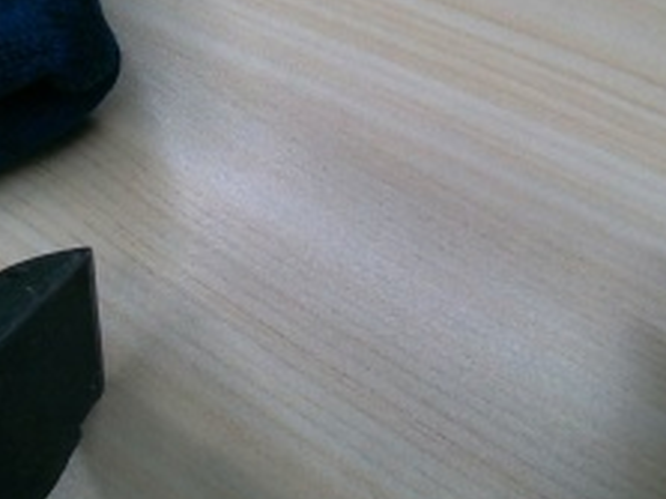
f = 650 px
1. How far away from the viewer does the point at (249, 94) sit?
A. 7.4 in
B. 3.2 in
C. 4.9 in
C
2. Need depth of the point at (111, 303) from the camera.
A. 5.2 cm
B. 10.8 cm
B
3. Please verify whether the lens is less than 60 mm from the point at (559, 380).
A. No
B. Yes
A
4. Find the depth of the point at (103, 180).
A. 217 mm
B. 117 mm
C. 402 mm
B
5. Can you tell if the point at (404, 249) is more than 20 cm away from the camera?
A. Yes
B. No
B
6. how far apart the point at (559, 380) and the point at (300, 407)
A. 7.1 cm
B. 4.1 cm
B
